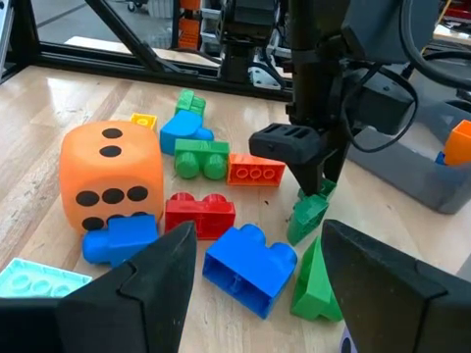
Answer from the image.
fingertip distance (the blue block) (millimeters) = 151
